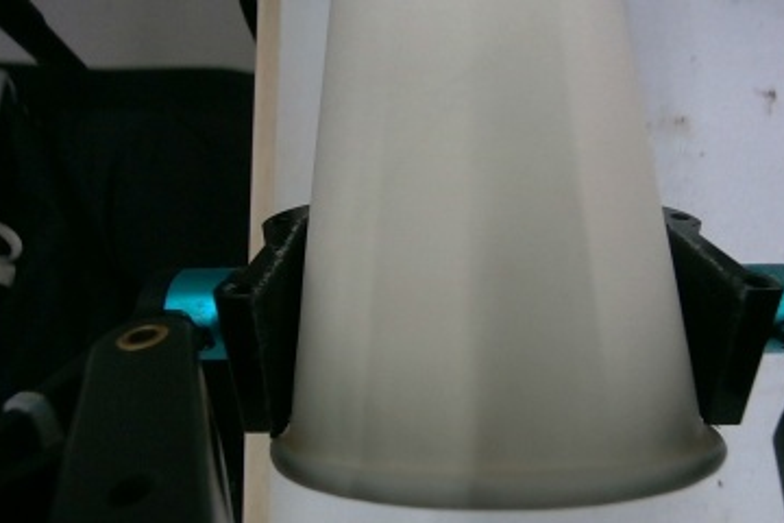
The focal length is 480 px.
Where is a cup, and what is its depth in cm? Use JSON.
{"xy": [488, 219], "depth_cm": 7.4}
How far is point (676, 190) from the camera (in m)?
0.234
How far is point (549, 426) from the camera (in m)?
0.066
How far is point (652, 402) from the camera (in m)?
0.071
